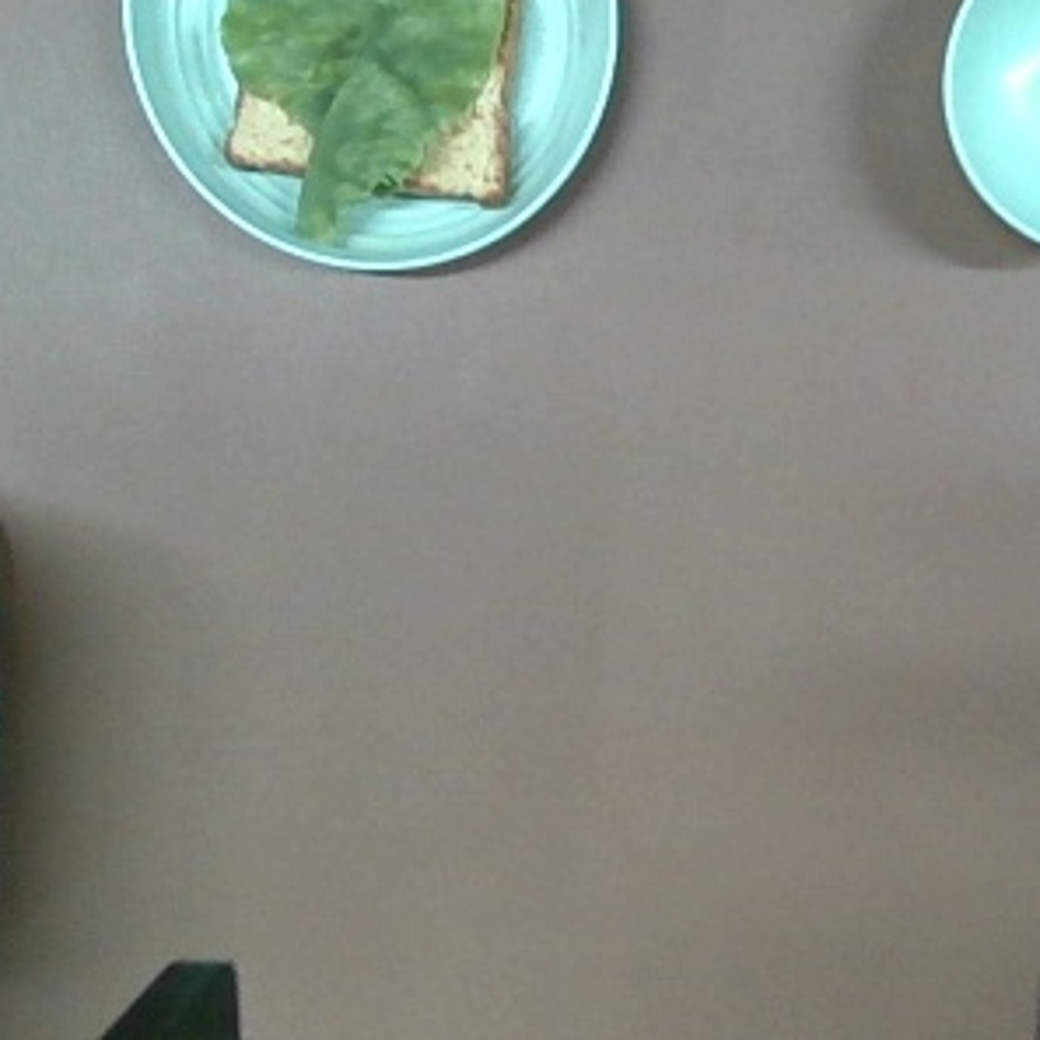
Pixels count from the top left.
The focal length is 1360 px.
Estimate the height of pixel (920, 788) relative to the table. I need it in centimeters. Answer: ~0.0cm
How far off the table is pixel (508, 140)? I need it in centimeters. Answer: ~1.8cm
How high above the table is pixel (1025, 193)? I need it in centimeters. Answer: ~2.4cm
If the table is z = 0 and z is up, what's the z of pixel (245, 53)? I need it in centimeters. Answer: ~3.4cm
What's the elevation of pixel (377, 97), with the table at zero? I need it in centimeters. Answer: ~4.3cm
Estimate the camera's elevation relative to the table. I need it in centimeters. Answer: ~60.1cm
